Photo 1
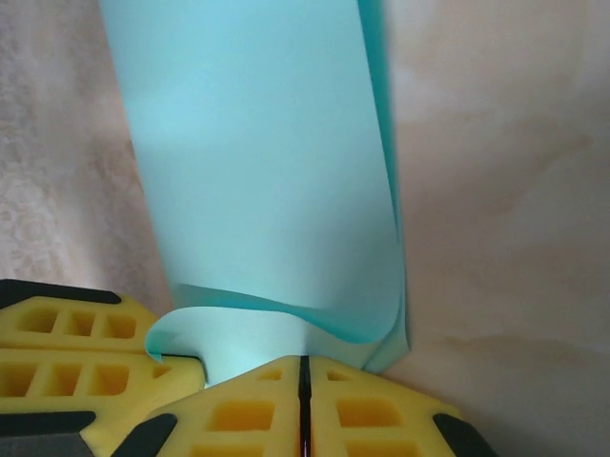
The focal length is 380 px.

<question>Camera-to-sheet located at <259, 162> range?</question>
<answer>90 mm</answer>
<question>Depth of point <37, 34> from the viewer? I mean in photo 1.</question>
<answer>177 mm</answer>
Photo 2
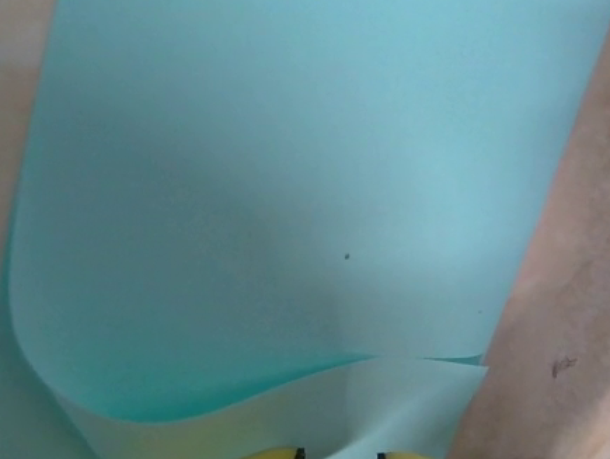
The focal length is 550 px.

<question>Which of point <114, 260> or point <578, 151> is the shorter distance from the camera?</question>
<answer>Point <114, 260></answer>
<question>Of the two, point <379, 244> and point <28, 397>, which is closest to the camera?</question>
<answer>Point <28, 397></answer>
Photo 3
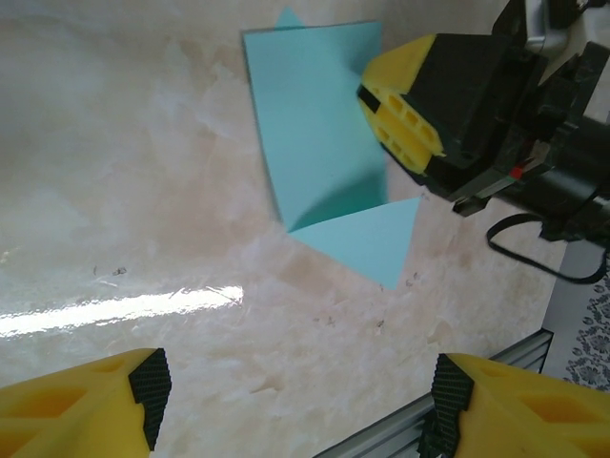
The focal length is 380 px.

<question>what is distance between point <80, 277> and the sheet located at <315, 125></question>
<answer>141 mm</answer>
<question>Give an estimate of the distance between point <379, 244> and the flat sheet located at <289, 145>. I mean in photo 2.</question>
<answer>25 mm</answer>
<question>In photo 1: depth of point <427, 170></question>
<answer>64 mm</answer>
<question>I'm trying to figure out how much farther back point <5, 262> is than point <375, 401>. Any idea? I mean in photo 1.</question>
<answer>321 mm</answer>
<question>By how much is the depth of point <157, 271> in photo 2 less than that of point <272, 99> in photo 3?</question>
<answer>124 mm</answer>
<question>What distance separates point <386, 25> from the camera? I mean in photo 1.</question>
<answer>63 mm</answer>
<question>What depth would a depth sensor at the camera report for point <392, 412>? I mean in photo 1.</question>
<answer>68 mm</answer>
